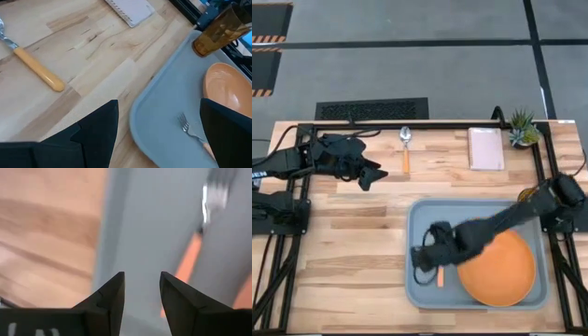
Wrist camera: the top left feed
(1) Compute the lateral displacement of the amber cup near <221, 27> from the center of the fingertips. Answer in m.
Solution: 0.200 metres right
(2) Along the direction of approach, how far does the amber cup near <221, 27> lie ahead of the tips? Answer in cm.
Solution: 40.0 centimetres
